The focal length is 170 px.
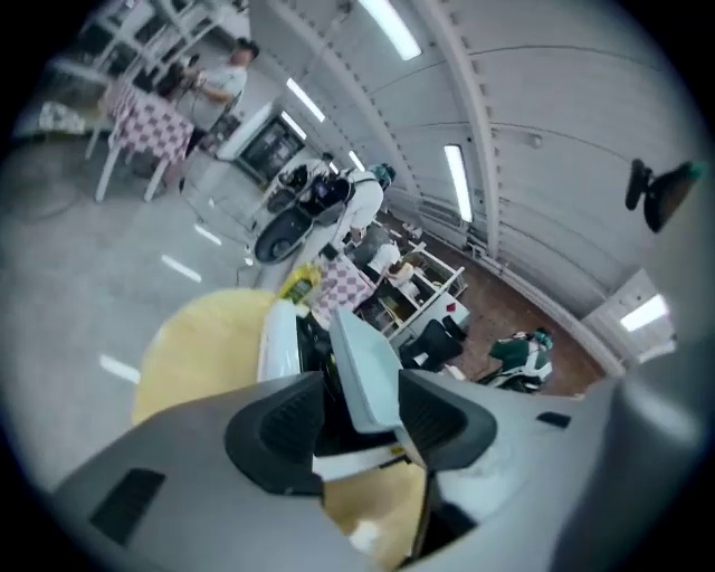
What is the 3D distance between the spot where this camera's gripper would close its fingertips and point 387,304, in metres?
3.06

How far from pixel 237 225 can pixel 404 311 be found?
317.7 cm

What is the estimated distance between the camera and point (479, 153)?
4.414ft

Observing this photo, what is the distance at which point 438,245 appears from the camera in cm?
371.1

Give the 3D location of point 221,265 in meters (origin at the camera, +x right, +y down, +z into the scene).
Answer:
(-1.360, -0.204, 1.345)

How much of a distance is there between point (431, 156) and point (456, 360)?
342.5 centimetres

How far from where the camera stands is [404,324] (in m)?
2.68

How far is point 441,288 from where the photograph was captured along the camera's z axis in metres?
2.56

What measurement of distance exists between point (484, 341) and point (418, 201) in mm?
3258

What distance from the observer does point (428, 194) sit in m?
3.34

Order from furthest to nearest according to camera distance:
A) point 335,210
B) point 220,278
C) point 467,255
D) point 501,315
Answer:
point 467,255 → point 501,315 → point 220,278 → point 335,210

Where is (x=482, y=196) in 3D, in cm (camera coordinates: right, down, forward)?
(181.9, -138.2, 207.2)

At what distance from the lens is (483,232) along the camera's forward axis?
2695 mm

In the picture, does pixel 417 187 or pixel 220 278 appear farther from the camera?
pixel 417 187

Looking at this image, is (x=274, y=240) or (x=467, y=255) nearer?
(x=274, y=240)

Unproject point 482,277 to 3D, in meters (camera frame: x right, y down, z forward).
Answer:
(2.300, -0.171, 2.854)

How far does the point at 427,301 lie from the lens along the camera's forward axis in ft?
9.45

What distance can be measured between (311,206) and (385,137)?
2.73 meters

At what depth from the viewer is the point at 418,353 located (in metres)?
1.94

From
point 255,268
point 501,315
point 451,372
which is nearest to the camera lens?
point 255,268

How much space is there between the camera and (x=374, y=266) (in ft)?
8.95

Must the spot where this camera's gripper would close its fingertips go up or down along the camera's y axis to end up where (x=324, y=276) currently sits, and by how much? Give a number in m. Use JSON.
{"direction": "up", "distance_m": 0.144}

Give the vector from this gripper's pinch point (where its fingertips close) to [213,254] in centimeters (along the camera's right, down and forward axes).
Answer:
(-147.8, -37.4, 122.5)

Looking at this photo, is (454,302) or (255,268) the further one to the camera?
(454,302)

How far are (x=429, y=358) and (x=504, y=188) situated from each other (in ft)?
7.83

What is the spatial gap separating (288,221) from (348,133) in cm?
418.5

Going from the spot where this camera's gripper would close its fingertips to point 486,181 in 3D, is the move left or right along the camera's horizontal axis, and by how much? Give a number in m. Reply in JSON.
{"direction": "right", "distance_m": 1.511}
